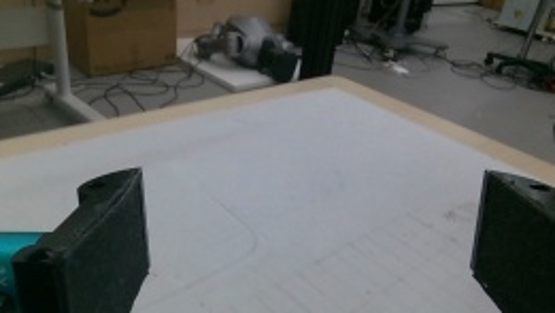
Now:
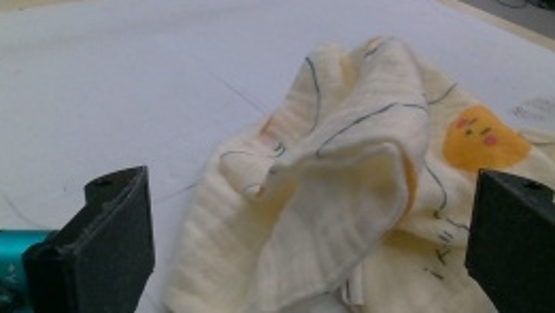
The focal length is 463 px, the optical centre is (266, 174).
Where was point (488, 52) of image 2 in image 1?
[435, 161]
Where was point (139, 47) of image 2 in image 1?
[154, 173]
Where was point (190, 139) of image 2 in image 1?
[190, 248]
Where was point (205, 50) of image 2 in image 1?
[204, 172]
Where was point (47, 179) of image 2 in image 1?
hidden
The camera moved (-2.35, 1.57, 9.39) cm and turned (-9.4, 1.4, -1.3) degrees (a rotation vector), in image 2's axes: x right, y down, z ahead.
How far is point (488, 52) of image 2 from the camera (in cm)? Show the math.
Match in image 1: (435, 161)
Lens distortion: small
With the camera's turn undone = (435, 161) rotated by (9.4, -1.4, 1.3) degrees = (426, 88)
Shift in x = 426 - 488 = -62 px
Pixels from centre = 426 - 266 = 160 px
Depth = (focal length * move right - pixels from centre * move ahead) / shift = (463 * (-2.35) - 160 * 9.39) / (-62) = (-1088.05 - 1502.4) / (-62) = -2590.45 / (-62) = 41.8 cm
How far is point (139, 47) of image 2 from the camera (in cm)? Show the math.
Match in image 1: (154, 173)
Lens distortion: small
With the camera's turn undone = (154, 173) rotated by (9.4, -1.4, 1.3) degrees = (141, 93)
Shift in y = 93 - 47 = 46 px
Pixels from centre = 93 - 174 = -81 px
Depth = (focal length * move down - pixels from centre * move ahead) / shift = (463 * 1.57 - (-81) * 9.39) / 46 = (726.91 - (-760.59)) / 46 = 1487.5 / 46 = 32.3 cm
